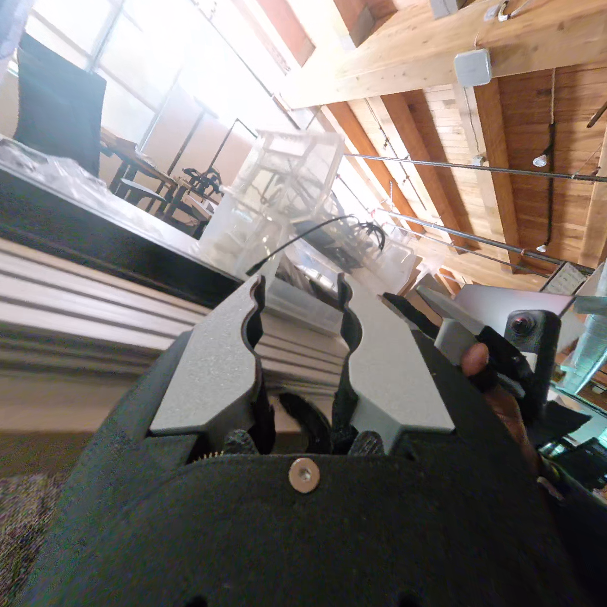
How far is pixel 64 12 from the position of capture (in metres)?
2.86

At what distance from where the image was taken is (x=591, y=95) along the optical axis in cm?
223.1

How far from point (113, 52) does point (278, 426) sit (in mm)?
4973

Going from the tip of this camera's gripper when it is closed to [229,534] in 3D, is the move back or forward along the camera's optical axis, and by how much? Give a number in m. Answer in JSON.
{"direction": "back", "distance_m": 0.109}

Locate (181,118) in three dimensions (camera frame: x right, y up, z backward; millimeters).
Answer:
(-1777, 2703, -3712)

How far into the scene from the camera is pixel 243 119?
4.01 meters

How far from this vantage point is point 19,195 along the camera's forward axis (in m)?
0.22

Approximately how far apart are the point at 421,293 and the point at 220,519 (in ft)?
0.72

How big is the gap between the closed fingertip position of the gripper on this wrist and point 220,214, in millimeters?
581

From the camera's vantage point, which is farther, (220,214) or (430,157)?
(430,157)

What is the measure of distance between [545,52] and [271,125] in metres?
3.65

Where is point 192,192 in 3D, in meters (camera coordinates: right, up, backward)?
(-1.466, 1.470, -3.370)

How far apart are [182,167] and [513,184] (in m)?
4.88

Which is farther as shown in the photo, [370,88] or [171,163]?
[171,163]

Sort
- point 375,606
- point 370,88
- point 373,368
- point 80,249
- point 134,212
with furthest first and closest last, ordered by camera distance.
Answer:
point 370,88 → point 134,212 → point 80,249 → point 373,368 → point 375,606

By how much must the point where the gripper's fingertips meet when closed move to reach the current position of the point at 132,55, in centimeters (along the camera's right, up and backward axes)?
(-219.5, 316.9, -311.8)

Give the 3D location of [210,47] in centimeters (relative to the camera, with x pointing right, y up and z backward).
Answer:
(-129.4, 354.8, -352.7)

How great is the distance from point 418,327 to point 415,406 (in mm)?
236

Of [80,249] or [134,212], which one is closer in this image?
[80,249]

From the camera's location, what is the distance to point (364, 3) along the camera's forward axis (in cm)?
268.8

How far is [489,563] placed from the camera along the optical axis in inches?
1.57

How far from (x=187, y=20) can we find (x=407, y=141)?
3.37m

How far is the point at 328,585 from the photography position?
0.04m

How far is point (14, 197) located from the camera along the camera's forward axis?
0.22m

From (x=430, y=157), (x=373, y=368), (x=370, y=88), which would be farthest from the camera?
(x=430, y=157)

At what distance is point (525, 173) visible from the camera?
2.55 meters

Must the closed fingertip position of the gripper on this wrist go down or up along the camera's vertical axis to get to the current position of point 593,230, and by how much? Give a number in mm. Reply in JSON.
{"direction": "up", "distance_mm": 871}
